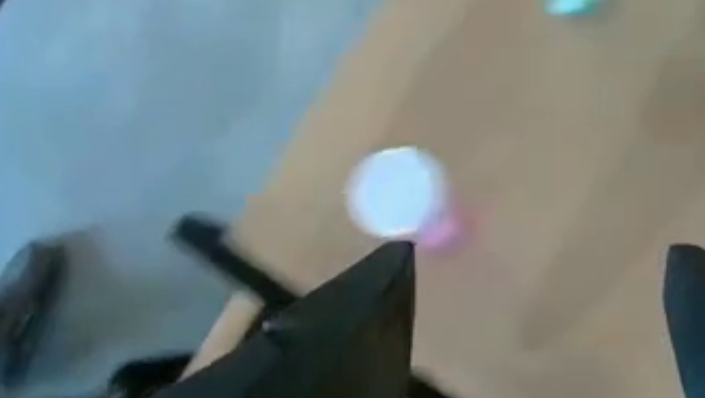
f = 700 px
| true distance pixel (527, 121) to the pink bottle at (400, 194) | 80 millimetres |
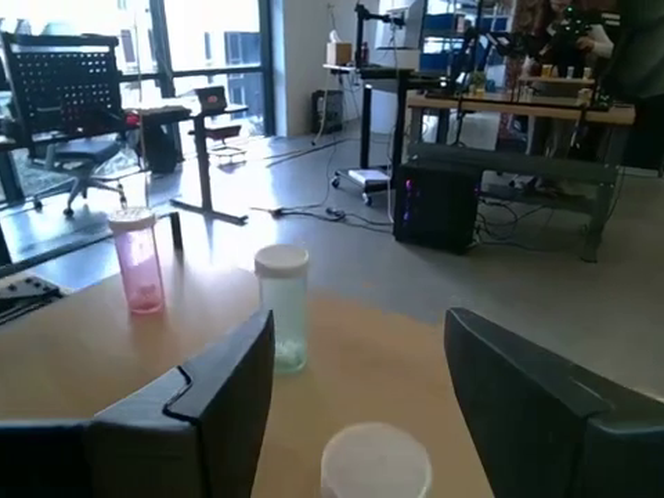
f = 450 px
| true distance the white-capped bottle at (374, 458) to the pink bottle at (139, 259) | 208 millimetres |
